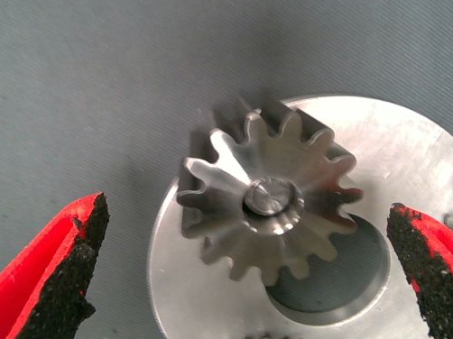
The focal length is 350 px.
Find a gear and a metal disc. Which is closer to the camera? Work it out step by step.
Gear: pixel (269, 198), depth ≈ 9.9 cm
Metal disc: pixel (411, 164), depth ≈ 13.1 cm
Depths: 9.9 < 13.1
Closer: gear
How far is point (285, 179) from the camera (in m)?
0.093
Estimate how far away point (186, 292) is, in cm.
13.5
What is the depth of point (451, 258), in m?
0.073
